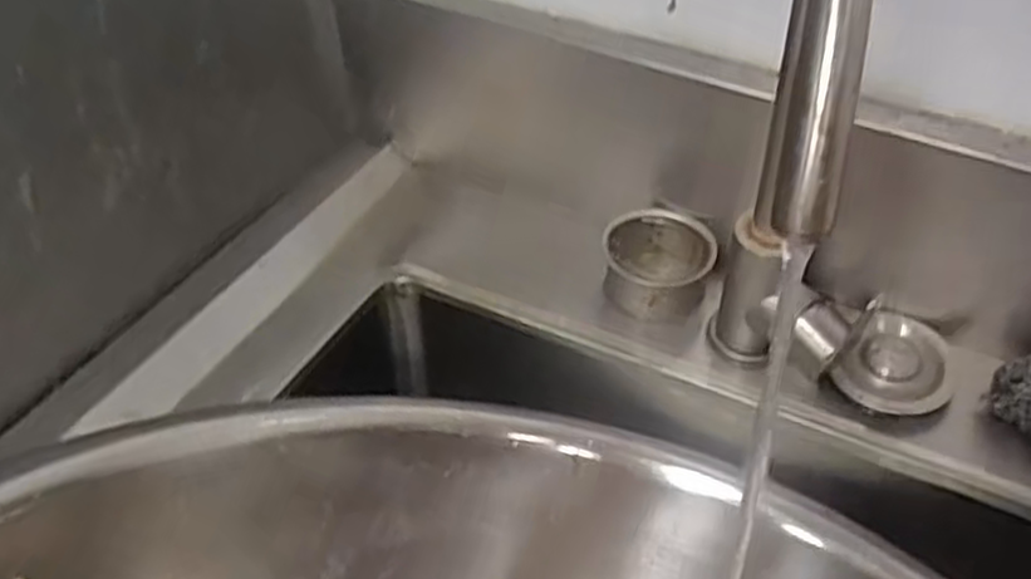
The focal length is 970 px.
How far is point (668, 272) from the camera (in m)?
0.636
